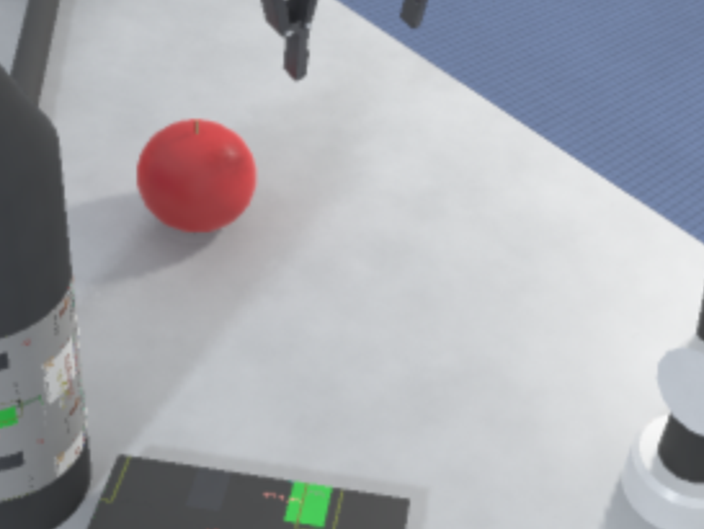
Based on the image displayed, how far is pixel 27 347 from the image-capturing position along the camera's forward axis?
1.867ft

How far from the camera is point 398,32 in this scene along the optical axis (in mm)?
2704

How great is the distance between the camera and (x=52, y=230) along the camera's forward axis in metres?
0.547

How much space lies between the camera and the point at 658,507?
2.207 ft

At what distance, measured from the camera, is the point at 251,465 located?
70.5cm

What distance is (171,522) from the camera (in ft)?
2.122

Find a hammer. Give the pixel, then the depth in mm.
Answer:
(42, 3), 1016 mm

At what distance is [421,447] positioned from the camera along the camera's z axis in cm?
72.3
